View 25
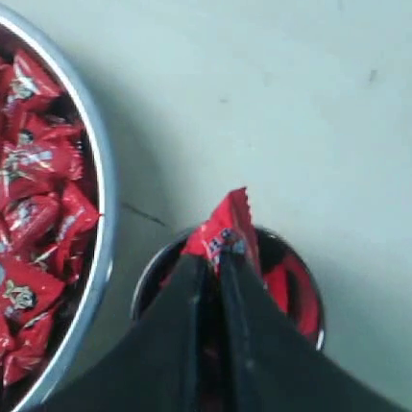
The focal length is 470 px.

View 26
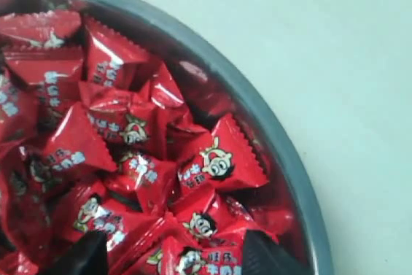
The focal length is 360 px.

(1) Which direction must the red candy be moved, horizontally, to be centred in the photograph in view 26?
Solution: right
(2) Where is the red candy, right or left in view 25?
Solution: left
